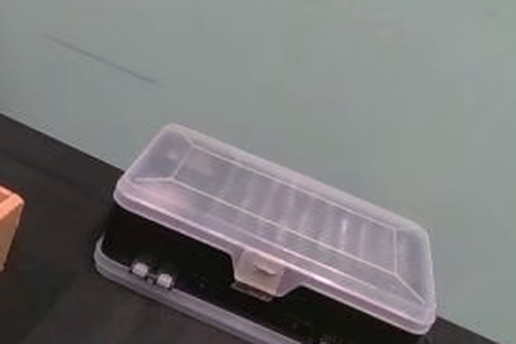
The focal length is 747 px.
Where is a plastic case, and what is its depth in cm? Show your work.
Position in the image: (277, 255)
Edges: (114, 193), (432, 324)
Apparent span = sqrt((432 - 114)**2 + (324 - 193)**2) = 344 px
True span ~ 15.0 cm
Depth = focal length * true span / apparent span = 747 * 15.0 / 344 = 32.6 cm
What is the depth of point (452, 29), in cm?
60.5
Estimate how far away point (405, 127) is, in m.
0.648
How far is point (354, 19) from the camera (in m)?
0.631
